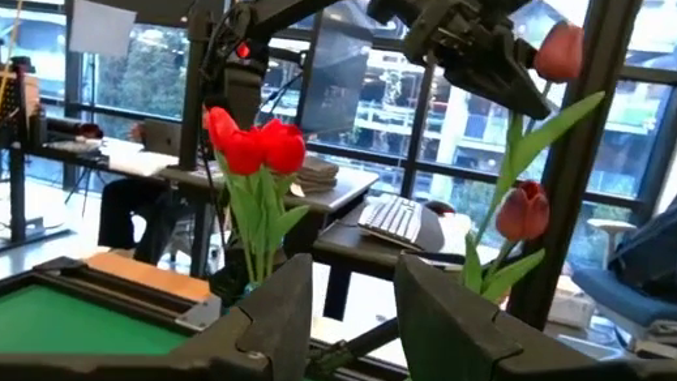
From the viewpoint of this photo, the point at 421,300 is 8 cm away.
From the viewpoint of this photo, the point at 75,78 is 356 cm away.
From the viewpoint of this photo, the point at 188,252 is 260 cm away.
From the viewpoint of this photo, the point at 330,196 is 104 cm away.
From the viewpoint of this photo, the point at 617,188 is 311 cm away.
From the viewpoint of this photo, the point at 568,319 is 280 cm away.
